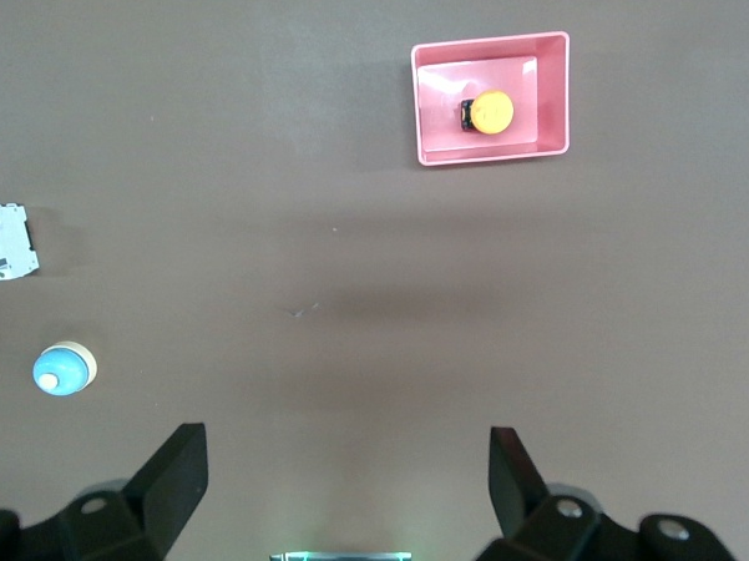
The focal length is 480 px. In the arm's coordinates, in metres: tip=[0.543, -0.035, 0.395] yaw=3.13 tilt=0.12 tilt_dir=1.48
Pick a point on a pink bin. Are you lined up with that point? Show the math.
Pink bin: pixel (436, 101)
Spot straight below the gripper: (374, 235)
Gap right in the picture ≈ 0.068 m
Gap up in the picture ≈ 0.145 m
Picture right, in the arm's axes = (cos(yaw), sin(yaw)) = (cos(3.13), sin(3.13)) = (-1.000, 0.012)
Picture up, in the arm's axes = (-sin(yaw), cos(yaw)) = (-0.012, -1.000)
Move = gap right · picture right + gap up · picture up = 0.068 · (-1.000, 0.012) + 0.145 · (-0.012, -1.000) = (-0.070, -0.144) m
New position = tip + move = (0.543, -0.035) + (-0.070, -0.144) = (0.473, -0.179) m
Distance to move = √((-0.070)² + (-0.144)²) = 0.160 m
Lined up (within 0.02 m)? 0.160 ≥ 0.02, so no
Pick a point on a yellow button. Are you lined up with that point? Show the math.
Yellow button: pixel (490, 111)
Spot straight below the gripper: (374, 235)
Gap right in the picture ≈ 0.109 m
Gap up in the picture ≈ 0.129 m
Picture right, in the arm's axes = (cos(yaw), sin(yaw)) = (cos(3.13), sin(3.13)) = (-1.000, 0.012)
Picture up, in the arm's axes = (-sin(yaw), cos(yaw)) = (-0.012, -1.000)
Move = gap right · picture right + gap up · picture up = 0.109 · (-1.000, 0.012) + 0.129 · (-0.012, -1.000) = (-0.111, -0.128) m
New position = tip + move = (0.543, -0.035) + (-0.111, -0.128) = (0.432, -0.163) m
Distance to move = √((-0.111)² + (-0.128)²) = 0.169 m
Lined up (within 0.02 m)? 0.169 ≥ 0.02, so no
